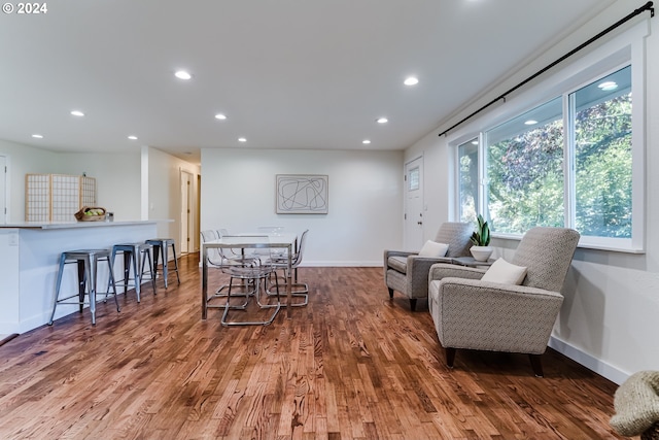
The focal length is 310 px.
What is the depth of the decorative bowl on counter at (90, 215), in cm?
362.9
